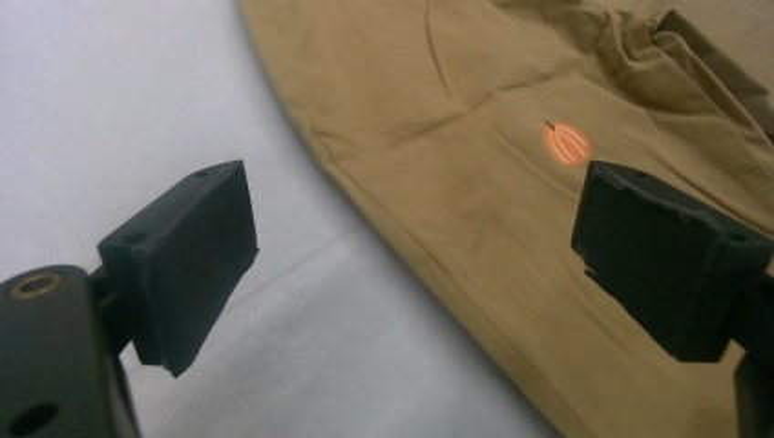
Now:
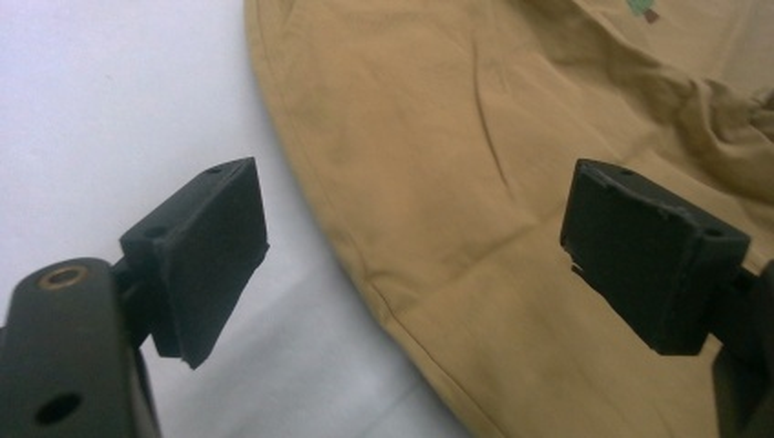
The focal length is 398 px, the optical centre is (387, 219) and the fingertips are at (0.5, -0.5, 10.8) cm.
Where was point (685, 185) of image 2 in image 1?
[603, 98]
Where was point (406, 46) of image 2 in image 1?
out of view
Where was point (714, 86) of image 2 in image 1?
[623, 15]
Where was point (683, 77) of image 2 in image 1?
[600, 10]
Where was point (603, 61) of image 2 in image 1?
[538, 2]
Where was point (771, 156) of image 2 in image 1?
[668, 67]
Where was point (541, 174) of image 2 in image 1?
[474, 78]
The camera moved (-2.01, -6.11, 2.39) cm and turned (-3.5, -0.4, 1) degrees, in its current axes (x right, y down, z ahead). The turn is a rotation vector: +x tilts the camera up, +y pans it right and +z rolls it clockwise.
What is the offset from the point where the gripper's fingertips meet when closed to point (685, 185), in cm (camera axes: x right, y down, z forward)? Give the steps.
Match in image 1: (603, 98)
Lens distortion: small
Corrected for the turn = (603, 98) rotated by (3.5, 0.4, -1) degrees = (609, 66)
Parallax in y = 66 − 185 = -119 px
Pixels from centre = 66 − 219 = -153 px
Depth = (focal length × move down − pixels from centre × move ahead) ÷ parallax = (398 × (-6.11) − (-153) × 2.39) ÷ (-119) = (-2431.78 − (-365.67)) ÷ (-119) = -2066.11 ÷ (-119) = 17.4 cm
Right of the camera = (x − centre x) × depth ÷ focal length = (685 − 387) × 17.4 ÷ 398 = 13.0 cm
Down from the camera = (y − centre y) × depth ÷ focal length = (185 − 219) × 17.4 ÷ 398 = -1.5 cm
From the fingertips = (right, down, depth) − fingertips = (13.0, -1.5, 17.4) − (0.5, -0.5, 10.8) = (12.5, -1.0, 6.6) cm
Would the fingertips close on that exact spot? no
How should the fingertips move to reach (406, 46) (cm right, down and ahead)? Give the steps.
Match in image 1: out of view, so can't triangulate
Depth ≈ 19.2 cm
Right of the camera = (x − centre x) × depth ÷ focal length = (406 − 387) × 19.2 ÷ 398 = 0.9 cm
Down from the camera = (y − centre y) × depth ÷ focal length = (46 − 219) × 19.2 ÷ 398 = -8.3 cm
From the fingertips = (right, down, depth) − fingertips = (0.9, -8.3, 19.2) − (0.5, -0.5, 10.8) = (0.4, -7.8, 8.4) cm
Would the fingertips close on that exact spot? no
